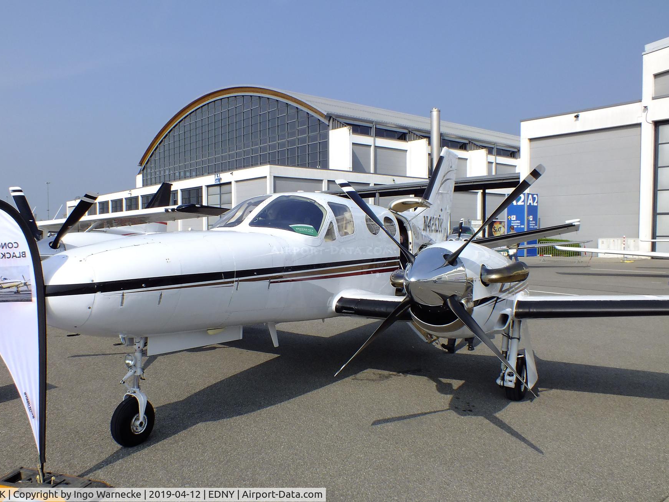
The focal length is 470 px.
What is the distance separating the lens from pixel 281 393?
5.54 m

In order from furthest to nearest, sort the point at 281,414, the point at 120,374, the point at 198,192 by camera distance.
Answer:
the point at 198,192, the point at 120,374, the point at 281,414

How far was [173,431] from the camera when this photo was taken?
4487 millimetres

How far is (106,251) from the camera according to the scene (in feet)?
12.9

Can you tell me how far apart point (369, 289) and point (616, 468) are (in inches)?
140

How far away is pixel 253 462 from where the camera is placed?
385cm

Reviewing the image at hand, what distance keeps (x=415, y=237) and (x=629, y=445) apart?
4.46 meters

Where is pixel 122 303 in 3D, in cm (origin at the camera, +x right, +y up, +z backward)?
(-175, -43, -385)

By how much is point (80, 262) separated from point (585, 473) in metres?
4.34

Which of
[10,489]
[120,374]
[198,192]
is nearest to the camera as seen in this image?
[10,489]

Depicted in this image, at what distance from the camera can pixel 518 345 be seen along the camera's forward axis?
18.2 feet

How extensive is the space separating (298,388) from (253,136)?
43.2 metres

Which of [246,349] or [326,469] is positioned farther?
[246,349]

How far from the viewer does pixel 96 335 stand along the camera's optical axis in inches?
153

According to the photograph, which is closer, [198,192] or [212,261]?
[212,261]

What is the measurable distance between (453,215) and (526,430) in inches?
1604

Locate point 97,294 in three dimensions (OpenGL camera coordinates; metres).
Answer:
(-1.89, -0.35, -3.71)

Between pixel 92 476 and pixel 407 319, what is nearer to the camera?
pixel 92 476

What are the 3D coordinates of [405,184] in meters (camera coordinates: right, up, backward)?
(4.54, 4.28, -30.25)

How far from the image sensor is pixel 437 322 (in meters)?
4.75

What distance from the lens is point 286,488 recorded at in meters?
3.47

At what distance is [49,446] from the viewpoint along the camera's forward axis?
13.6 ft

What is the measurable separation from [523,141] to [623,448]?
32792 mm
